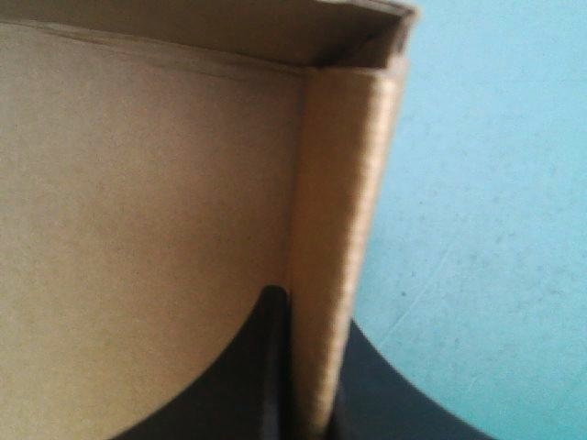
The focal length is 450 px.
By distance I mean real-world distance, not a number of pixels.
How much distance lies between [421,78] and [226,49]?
83 millimetres

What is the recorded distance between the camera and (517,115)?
187 mm

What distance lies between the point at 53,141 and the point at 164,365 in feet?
0.292

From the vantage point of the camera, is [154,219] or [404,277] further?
[404,277]

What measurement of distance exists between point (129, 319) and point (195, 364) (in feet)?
0.097

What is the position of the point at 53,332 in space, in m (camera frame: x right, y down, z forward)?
(-0.087, 0.049, 0.166)

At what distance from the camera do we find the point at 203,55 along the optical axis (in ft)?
0.486

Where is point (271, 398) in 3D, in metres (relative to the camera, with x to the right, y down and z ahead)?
(-0.003, 0.031, 0.071)

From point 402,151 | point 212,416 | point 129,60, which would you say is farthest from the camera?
point 402,151

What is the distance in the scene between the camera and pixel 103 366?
0.555 ft

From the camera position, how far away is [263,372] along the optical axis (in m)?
0.078

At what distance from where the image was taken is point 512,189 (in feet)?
0.622

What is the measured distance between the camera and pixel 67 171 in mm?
155

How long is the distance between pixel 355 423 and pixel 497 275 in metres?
0.151

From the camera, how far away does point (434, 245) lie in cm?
18.9

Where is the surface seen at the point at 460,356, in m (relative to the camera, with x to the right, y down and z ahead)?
(0.071, 0.067, 0.194)

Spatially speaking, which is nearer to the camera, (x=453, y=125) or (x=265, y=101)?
(x=265, y=101)

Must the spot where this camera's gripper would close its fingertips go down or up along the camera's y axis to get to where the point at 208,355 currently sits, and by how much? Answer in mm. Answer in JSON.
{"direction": "down", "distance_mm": 26}

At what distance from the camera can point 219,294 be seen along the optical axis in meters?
0.165

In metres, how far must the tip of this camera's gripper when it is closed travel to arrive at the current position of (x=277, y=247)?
0.044

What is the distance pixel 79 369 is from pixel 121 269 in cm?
4.3

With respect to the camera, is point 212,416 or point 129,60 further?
point 129,60

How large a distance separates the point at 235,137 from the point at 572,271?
0.153 m

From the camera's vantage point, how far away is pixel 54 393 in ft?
0.561

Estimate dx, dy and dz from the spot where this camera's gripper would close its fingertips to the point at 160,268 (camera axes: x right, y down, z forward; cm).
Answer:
(-4.9, -0.7, 4.0)

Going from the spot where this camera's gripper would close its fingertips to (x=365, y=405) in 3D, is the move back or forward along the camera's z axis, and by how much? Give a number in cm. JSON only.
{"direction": "back", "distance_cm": 5.4}

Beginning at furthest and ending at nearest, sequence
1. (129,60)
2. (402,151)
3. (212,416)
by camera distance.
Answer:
(402,151), (129,60), (212,416)
